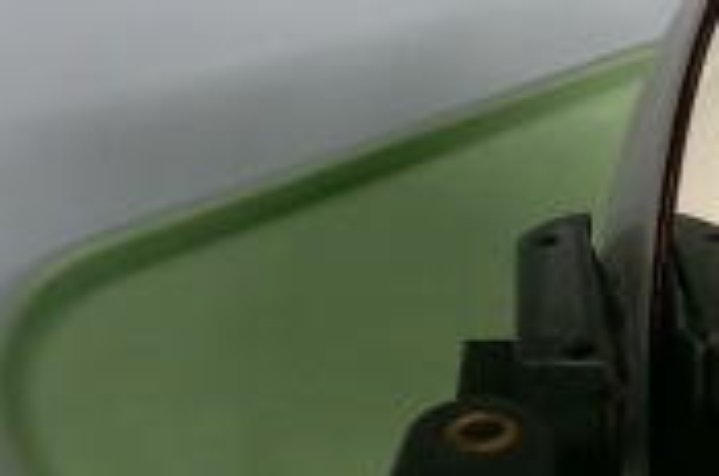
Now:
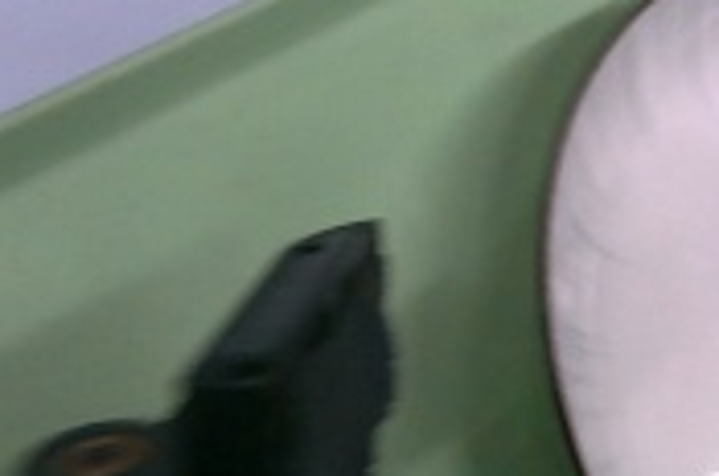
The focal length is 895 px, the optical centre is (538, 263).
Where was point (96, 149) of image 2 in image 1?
[295, 215]
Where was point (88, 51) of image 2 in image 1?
[290, 142]
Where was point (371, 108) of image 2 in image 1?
[473, 213]
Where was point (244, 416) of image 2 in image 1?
on the gripper
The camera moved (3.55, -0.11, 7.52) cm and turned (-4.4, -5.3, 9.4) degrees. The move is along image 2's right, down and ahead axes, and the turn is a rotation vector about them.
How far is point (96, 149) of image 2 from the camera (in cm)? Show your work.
In image 1: (295, 215)
Lens distortion: small
With the camera's turn undone = (295, 215) rotated by (4.4, 5.3, -9.4) degrees = (371, 181)
Disparity in x = 371 - 96 = 275 px
Pixels from centre = 371 - 538 = -167 px
Depth = (focal length * move right - pixels from centre * move ahead) / disparity = (895 * 3.55 - (-167) * 7.52) / 275 = (3177.25 - (-1255.84)) / 275 = 4433.09 / 275 = 16.1 cm
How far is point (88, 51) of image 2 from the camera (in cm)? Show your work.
In image 1: (290, 142)
Lens distortion: small
With the camera's turn undone = (290, 142) rotated by (4.4, 5.3, -9.4) degrees = (353, 110)
Disparity in x = 353 - 88 = 265 px
Pixels from centre = 353 - 538 = -185 px
Depth = (focal length * move right - pixels from centre * move ahead) / disparity = (895 * 3.55 - (-185) * 7.52) / 265 = (3177.25 - (-1391.2)) / 265 = 4568.45 / 265 = 17.2 cm
